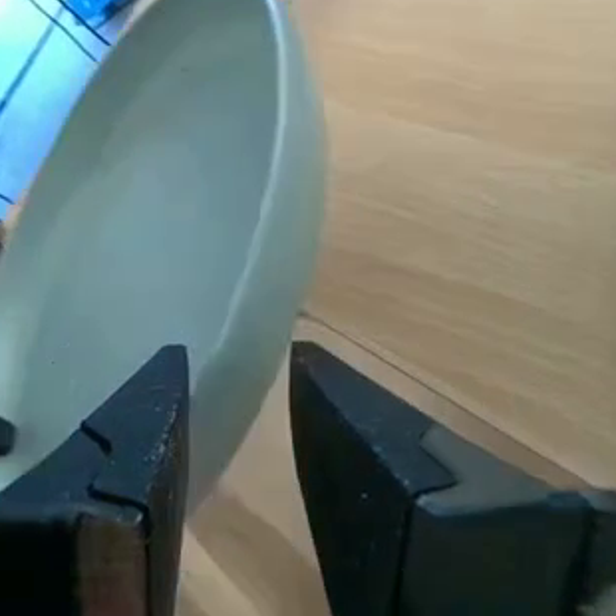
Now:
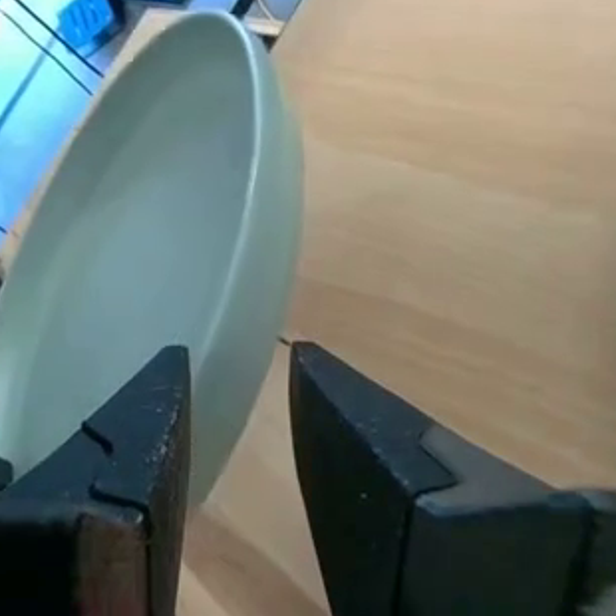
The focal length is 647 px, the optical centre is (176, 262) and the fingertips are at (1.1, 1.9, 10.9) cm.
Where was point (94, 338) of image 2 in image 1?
[102, 309]
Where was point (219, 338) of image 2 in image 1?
[239, 316]
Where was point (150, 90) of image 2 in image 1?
[159, 50]
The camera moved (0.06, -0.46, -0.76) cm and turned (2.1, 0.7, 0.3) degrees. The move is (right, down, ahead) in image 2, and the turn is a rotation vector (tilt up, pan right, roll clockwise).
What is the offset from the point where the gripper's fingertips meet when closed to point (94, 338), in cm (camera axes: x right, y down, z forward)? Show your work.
In image 1: (102, 309)
Lens distortion: small
Corrected for the turn = (102, 309) rotated by (-2.1, -0.7, -0.3) degrees = (94, 333)
Disparity in y = 333 − 338 = -5 px, too small to triangulate
Depth ≈ 23.5 cm
Right of the camera = (x − centre x) × depth ÷ focal length = (94 − 176) × 23.5 ÷ 647 = -3.0 cm
Down from the camera = (y − centre y) × depth ÷ focal length = (338 − 262) × 23.5 ÷ 647 = 2.8 cm
Offset = (right, down, depth) − fingertips = (-3.0, 2.8, 23.5) − (1.1, 1.9, 10.9) = (-4.1, 0.9, 12.6) cm
Between the fingers? no
